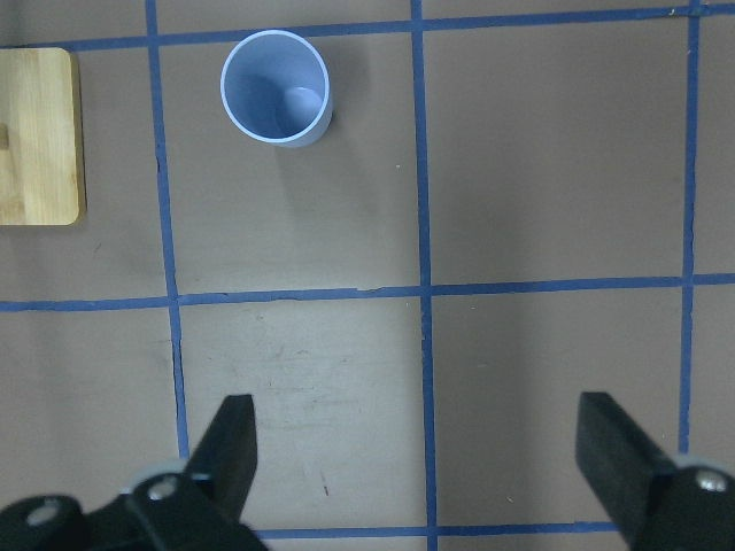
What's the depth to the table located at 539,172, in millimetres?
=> 481 mm
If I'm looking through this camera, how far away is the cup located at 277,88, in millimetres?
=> 469 mm
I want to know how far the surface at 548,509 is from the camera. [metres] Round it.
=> 0.51 m
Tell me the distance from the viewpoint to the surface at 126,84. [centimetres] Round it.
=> 48 cm
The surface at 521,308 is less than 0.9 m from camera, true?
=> Yes
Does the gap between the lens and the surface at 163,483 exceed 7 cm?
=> Yes
